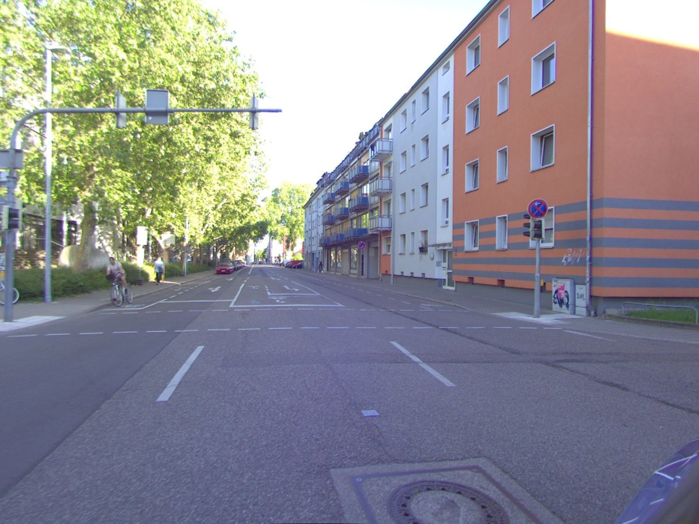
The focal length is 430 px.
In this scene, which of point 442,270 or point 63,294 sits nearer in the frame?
point 63,294

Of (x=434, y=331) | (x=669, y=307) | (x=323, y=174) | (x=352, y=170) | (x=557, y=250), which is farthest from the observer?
(x=323, y=174)

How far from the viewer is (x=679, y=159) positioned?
1364 centimetres

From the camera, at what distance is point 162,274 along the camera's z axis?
109 ft

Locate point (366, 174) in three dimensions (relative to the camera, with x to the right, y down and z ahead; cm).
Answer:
(148, -768, 3938)

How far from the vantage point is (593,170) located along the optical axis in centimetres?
1357

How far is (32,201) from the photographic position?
16549mm

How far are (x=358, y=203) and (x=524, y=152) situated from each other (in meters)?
23.3

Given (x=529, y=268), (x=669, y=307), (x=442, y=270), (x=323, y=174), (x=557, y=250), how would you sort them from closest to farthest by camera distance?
(x=669, y=307), (x=557, y=250), (x=529, y=268), (x=442, y=270), (x=323, y=174)

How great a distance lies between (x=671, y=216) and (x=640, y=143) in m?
2.30

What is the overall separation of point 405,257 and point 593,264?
16.5m

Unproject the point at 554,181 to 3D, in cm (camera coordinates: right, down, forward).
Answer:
(699, -266, 1538)

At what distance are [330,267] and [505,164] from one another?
136 feet

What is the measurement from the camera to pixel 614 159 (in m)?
13.2

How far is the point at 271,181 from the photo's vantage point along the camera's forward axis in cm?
5710

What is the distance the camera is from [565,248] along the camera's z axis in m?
14.8

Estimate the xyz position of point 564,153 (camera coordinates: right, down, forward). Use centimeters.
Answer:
(710, -348, 1486)

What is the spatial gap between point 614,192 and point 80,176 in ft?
84.7

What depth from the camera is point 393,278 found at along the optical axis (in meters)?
31.5

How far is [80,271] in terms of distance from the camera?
759 inches

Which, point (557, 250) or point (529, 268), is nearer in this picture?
point (557, 250)

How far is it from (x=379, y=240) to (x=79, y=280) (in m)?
22.3
